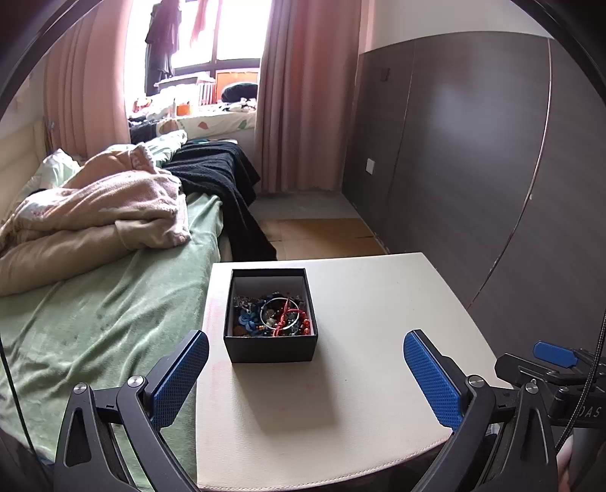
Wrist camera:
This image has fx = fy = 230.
**What's nearer the camera in this picture, the black throw at (220, 174) or the black open box at (270, 343)?**
the black open box

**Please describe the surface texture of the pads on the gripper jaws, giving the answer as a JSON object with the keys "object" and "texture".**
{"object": "gripper jaw pads", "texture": "fine raised grid"}

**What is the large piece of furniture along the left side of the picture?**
A bed

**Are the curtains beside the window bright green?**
No, the curtains beside the window are pink.

